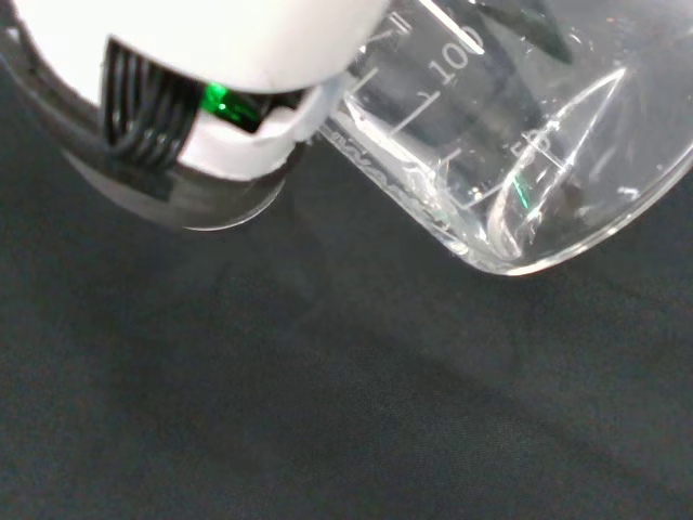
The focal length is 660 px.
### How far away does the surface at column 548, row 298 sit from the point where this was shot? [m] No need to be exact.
roughly 0.25 m

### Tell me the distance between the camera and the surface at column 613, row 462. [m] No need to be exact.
roughly 0.23 m

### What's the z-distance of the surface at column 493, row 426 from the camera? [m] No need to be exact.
roughly 0.23 m

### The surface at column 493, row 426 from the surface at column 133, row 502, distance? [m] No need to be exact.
roughly 0.12 m

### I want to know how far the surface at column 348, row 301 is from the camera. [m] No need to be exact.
roughly 0.24 m

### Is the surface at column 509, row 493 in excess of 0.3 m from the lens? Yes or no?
no

